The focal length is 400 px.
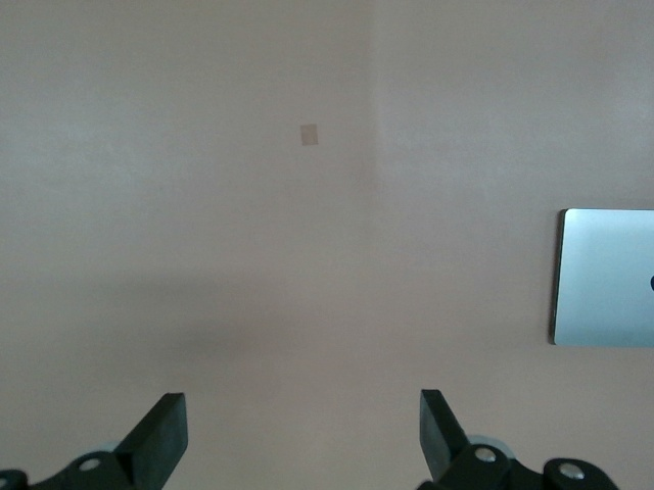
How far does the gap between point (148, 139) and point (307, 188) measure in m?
0.244

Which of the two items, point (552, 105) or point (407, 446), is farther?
point (407, 446)

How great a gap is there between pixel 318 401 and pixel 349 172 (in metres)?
0.360

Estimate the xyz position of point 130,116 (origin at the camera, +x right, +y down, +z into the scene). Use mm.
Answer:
(-293, -194, 576)

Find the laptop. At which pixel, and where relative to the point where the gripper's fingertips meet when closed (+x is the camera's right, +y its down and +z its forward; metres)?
(606, 278), offset (0.429, -0.019, 0.430)

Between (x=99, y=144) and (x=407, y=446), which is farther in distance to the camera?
(x=407, y=446)

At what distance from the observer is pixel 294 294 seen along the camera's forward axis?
1.981 ft

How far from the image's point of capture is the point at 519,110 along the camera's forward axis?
0.573 meters

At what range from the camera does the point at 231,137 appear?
579 millimetres

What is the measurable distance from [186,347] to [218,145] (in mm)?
313

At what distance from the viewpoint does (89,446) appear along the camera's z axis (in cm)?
63.2

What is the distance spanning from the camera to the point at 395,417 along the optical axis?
2.049 feet

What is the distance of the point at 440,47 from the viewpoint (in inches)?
22.19

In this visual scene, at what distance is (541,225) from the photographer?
59.1cm

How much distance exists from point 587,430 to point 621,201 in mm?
364

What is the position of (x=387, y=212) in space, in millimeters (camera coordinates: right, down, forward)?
(86, -55, 590)

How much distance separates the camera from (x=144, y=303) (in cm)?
60.6
